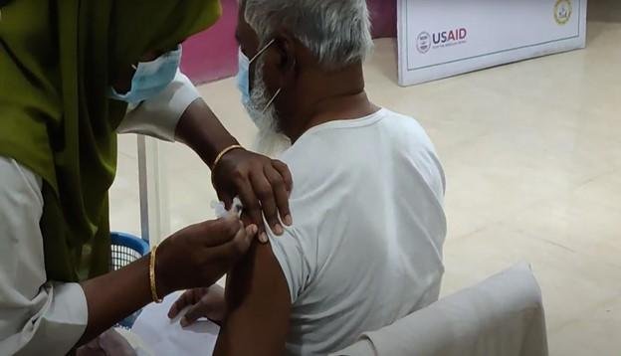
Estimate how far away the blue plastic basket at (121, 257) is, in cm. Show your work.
Endpoints: (129, 233), (129, 329)
Actual size ≈ 24.5 cm
Apparent size = 329 - 233 = 96 px
Focal length ≈ 960 px
Depth = focal length × actual size / apparent size = 960 × 24.5 / 96 = 245.0 cm
